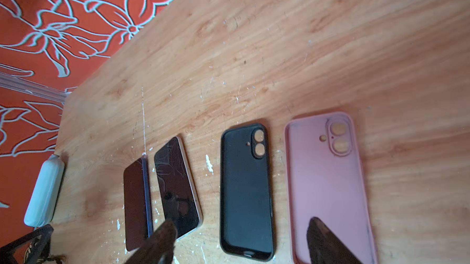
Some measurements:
The distance from the fingertips to the bare phone located at (138, 224) is 31.8 cm.
The side-to-side move that centers the gripper on the pink phone case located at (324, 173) is 8.7 cm to the right.
Only counting the approach direction, the pink phone case is forward of the fingertip plane by 8.8 cm.
